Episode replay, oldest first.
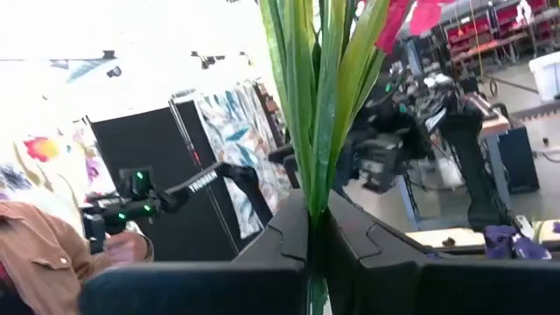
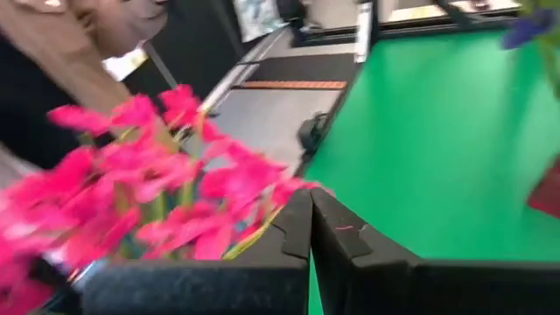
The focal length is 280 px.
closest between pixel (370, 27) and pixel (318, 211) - Pixel (318, 211)
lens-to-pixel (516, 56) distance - 58.0 cm
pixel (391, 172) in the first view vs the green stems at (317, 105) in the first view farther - Pixel (391, 172) in the first view
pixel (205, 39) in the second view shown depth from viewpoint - 241.6 cm
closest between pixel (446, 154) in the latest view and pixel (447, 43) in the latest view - Pixel (446, 154) in the latest view
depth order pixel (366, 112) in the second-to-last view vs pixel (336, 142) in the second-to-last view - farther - Pixel (366, 112) in the second-to-last view
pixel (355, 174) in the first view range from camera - 34.0 cm
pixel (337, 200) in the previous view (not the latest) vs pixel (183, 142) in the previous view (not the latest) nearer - Pixel (337, 200) in the previous view (not the latest)
